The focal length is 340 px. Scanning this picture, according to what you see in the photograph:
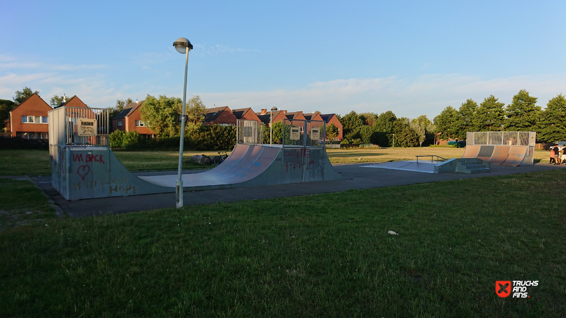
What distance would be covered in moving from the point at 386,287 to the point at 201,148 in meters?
40.5

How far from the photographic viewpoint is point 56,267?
421 centimetres

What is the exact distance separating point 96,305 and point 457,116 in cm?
8362

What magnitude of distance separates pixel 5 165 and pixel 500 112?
2894 inches

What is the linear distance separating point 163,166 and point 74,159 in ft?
34.1

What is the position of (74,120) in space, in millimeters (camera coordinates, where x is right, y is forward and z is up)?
(-6007, 9695, 1122)

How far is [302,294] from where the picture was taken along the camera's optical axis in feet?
11.8

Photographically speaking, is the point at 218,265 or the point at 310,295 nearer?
the point at 310,295

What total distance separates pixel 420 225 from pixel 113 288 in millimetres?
5250

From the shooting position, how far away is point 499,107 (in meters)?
64.5

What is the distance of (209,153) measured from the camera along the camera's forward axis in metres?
35.4

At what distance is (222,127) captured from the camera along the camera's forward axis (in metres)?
44.5

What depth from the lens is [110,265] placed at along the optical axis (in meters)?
4.27

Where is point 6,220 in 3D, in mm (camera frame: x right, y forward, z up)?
(-5531, 6734, -1241)

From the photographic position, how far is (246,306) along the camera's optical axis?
3.32 metres

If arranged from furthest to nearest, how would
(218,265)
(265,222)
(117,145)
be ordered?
1. (117,145)
2. (265,222)
3. (218,265)

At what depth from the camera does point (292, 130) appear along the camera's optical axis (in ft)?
45.1

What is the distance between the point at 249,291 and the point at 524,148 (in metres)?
27.5

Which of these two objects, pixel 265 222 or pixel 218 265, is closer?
pixel 218 265

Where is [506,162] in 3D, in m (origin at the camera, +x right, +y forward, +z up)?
(16.23, 24.44, -0.23)

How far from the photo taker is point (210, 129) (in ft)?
143

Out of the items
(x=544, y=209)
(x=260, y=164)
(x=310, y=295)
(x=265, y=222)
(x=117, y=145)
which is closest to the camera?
(x=310, y=295)

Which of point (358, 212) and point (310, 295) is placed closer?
point (310, 295)
